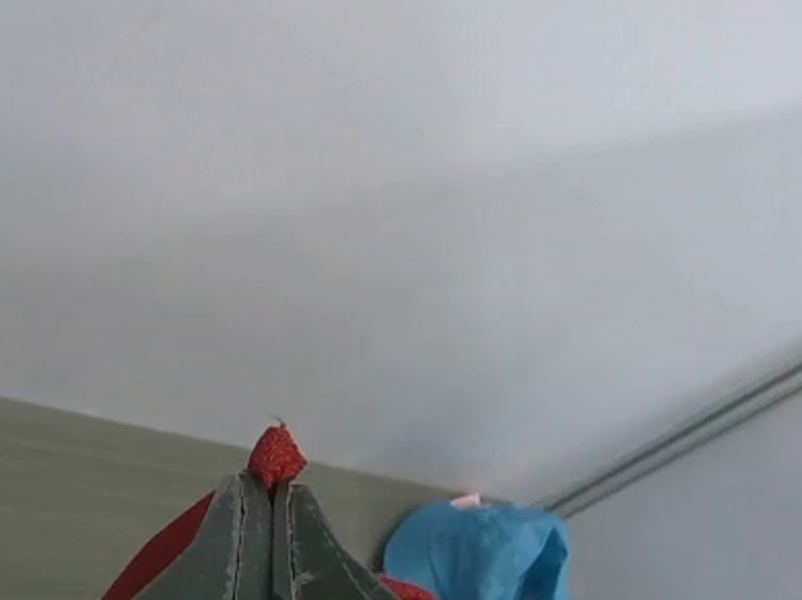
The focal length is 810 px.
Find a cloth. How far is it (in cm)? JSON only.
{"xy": [487, 555], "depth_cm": 80.8}
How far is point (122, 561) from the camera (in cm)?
69.4
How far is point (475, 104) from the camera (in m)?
0.537
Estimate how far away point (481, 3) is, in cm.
47.7
